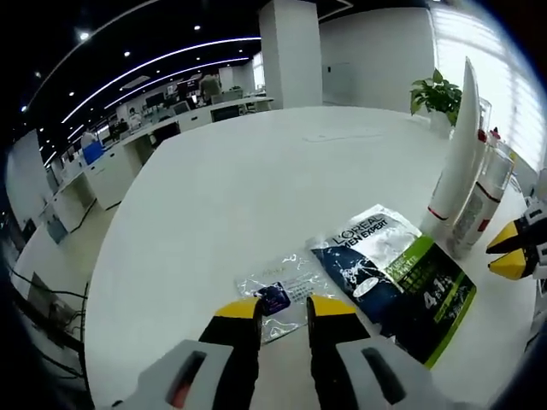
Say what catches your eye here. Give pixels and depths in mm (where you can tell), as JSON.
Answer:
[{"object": "white table", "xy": [256, 188], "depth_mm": 240}, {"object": "small clear sachet", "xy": [286, 286]}, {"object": "potted plant", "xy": [436, 92]}, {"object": "tall white tube", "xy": [457, 154]}, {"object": "red-capped bottle", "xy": [480, 201]}]

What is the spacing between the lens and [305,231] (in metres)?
0.173

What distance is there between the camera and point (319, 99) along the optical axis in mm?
2204

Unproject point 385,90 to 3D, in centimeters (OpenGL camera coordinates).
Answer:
(141.0, 170.5, -171.9)

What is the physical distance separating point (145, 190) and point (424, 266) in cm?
44.4

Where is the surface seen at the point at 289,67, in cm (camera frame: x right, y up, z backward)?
(10.0, 194.8, -178.6)

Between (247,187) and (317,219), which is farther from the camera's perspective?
(247,187)

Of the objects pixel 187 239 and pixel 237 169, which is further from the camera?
pixel 237 169

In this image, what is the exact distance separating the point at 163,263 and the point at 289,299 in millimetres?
131

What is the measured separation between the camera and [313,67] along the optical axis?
1.860 meters

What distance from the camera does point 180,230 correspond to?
0.617 ft

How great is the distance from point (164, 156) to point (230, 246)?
1.488 ft

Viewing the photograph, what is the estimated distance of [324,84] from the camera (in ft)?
8.439

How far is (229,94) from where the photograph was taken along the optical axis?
2496 mm

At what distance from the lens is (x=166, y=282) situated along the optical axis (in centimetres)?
13.6

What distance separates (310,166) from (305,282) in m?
0.198

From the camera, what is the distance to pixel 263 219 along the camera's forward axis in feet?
0.627

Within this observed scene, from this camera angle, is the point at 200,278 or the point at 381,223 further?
the point at 381,223
